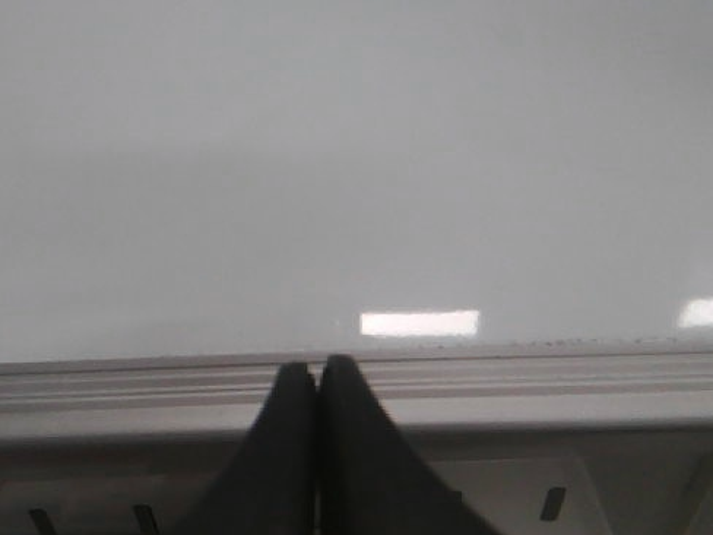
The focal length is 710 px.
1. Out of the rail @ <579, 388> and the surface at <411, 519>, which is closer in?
The surface at <411, 519> is closer to the camera.
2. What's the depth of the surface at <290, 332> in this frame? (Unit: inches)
8.5 in or so.
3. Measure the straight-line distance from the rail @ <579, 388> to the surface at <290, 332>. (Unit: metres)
Estimated: 0.085 m.
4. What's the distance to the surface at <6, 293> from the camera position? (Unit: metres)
Around 0.212 m.
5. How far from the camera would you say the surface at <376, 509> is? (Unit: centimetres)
That's 7.5 cm.
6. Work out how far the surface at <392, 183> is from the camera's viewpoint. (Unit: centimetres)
Looks like 21.8 cm.
